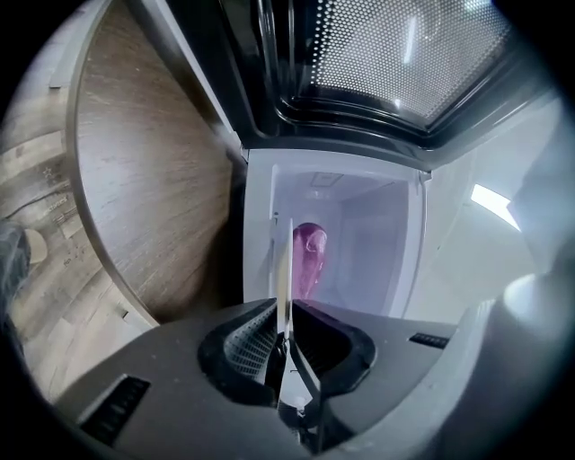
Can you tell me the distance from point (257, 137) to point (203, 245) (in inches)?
4.34

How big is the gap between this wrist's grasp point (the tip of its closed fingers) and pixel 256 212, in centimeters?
9.2

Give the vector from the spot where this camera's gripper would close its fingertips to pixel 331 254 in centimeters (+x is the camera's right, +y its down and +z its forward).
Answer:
(12.6, 2.3, 29.2)

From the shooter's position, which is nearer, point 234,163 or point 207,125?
point 207,125

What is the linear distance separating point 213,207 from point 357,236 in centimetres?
30.0

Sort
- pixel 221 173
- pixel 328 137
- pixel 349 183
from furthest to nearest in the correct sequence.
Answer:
pixel 349 183 → pixel 221 173 → pixel 328 137

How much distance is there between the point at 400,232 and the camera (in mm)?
155

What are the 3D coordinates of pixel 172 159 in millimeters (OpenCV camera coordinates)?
(-72, -44, 63)

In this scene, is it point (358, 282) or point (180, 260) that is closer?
point (180, 260)

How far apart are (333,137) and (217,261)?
0.165 metres

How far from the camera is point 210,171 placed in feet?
0.352

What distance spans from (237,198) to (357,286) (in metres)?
0.298

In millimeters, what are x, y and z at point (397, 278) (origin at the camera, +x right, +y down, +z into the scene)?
(150, 68, 151)

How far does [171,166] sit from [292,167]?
0.118 meters

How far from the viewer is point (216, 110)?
76mm

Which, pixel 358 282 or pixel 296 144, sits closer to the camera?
pixel 296 144

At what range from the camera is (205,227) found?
0.355ft

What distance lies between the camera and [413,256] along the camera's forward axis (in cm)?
14.3

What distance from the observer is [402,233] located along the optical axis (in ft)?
0.490

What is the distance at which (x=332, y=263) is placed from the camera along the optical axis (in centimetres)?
40.2

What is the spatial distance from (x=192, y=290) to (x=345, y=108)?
0.626 feet

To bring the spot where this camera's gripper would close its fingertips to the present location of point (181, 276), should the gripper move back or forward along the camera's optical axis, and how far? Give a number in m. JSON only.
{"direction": "back", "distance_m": 0.030}

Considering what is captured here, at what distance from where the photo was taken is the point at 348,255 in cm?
34.9

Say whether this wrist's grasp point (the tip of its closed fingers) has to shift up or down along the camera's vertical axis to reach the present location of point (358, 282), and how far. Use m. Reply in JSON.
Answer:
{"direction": "down", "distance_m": 0.063}

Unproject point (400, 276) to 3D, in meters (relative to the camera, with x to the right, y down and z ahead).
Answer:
(0.151, 0.063, 0.147)

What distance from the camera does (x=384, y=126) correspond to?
8.6 centimetres

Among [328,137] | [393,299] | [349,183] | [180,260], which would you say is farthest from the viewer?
[349,183]
